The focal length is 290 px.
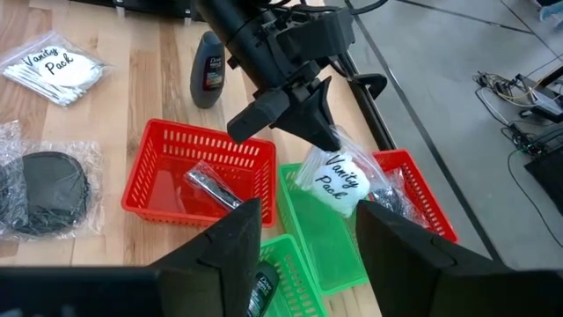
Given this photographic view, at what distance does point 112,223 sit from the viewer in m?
0.30

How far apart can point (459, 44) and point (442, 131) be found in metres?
1.75

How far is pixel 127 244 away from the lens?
29.9 cm

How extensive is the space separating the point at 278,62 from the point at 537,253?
2.45 metres

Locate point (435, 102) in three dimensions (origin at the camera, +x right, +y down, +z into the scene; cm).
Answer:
(133.1, -49.9, 246.4)

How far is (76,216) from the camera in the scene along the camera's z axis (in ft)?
0.96

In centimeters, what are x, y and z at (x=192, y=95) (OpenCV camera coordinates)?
(-13.0, -9.3, 41.0)

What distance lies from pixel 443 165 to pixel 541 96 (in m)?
1.82

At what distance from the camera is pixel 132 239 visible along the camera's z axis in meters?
0.30

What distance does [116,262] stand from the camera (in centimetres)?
28.7

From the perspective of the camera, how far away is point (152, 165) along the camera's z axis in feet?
1.10

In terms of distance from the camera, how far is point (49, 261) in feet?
0.88

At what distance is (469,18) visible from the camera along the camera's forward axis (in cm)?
390.6

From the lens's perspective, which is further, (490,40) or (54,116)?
(490,40)

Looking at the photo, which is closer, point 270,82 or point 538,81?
point 270,82

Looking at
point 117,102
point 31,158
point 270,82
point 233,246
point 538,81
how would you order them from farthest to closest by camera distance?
point 538,81, point 117,102, point 31,158, point 270,82, point 233,246

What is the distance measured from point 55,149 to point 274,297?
300mm

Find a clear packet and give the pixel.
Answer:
(333, 180)
